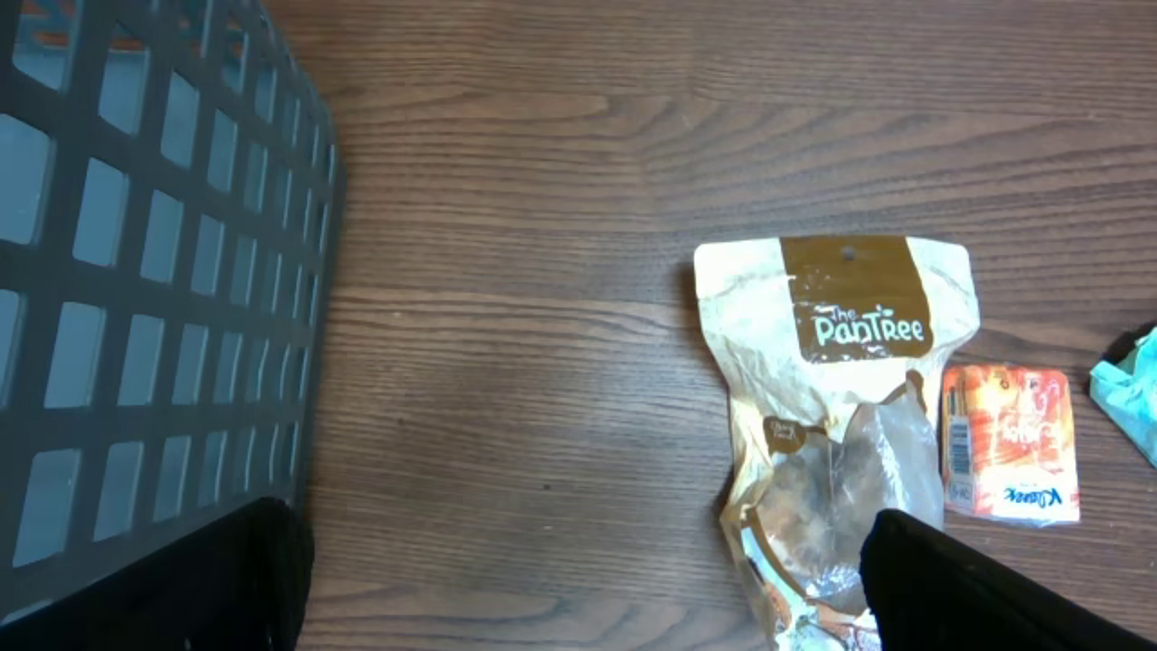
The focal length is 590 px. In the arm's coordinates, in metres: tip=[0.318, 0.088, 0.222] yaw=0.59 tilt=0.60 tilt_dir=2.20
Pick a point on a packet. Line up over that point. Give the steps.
Packet: at (1009, 445)
Where the gripper would land: (591, 449)
Error right in the picture ≈ 0.207 m
Error up in the picture ≈ 0.004 m
Picture right, in the arm's axes = (cos(yaw), sin(yaw)) = (cos(0.59), sin(0.59)) = (0.831, 0.556)
Picture up, in the arm's axes = (-sin(yaw), cos(yaw)) = (-0.556, 0.831)
Move = error right · picture right + error up · picture up = 0.207 · (0.831, 0.556) + 0.004 · (-0.556, 0.831) = (0.170, 0.118) m
Target = tip + move = (0.318, 0.088) + (0.170, 0.118) = (0.488, 0.206) m
Length of the move = √(0.170² + 0.118²) = 0.207 m
Lined up before the move (within 0.02 m)? 0.207 ≥ 0.02, so no
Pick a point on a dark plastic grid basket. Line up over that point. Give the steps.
Dark plastic grid basket: at (174, 170)
Where the gripper would land: (591, 449)
Error right in the picture ≈ -0.125 m
Error up in the picture ≈ 0.091 m
Picture right, in the arm's axes = (cos(yaw), sin(yaw)) = (cos(0.59), sin(0.59)) = (0.831, 0.556)
Picture up, in the arm's axes = (-sin(yaw), cos(yaw)) = (-0.556, 0.831)
Move = error right · picture right + error up · picture up = -0.125 · (0.831, 0.556) + 0.091 · (-0.556, 0.831) = (-0.154, 0.006) m
Target = tip + move = (0.318, 0.088) + (-0.154, 0.006) = (0.164, 0.094) m
Length of the move = √((-0.154)² + 0.006²) = 0.154 m
Lined up before the move (within 0.02 m)? 0.154 ≥ 0.02, so no
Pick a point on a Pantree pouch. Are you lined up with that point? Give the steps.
Pantree pouch: at (837, 315)
Where the gripper would land: (591, 449)
Error right in the picture ≈ 0.118 m
Error up in the picture ≈ 0.067 m
Picture right, in the arm's axes = (cos(yaw), sin(yaw)) = (cos(0.59), sin(0.59)) = (0.831, 0.556)
Picture up, in the arm's axes = (-sin(yaw), cos(yaw)) = (-0.556, 0.831)
Move = error right · picture right + error up · picture up = 0.118 · (0.831, 0.556) + 0.067 · (-0.556, 0.831) = (0.061, 0.121) m
Target = tip + move = (0.318, 0.088) + (0.061, 0.121) = (0.379, 0.209) m
Length of the move = √(0.061² + 0.121²) = 0.136 m
Lined up (within 0.02 m)? 0.136 ≥ 0.02, so no
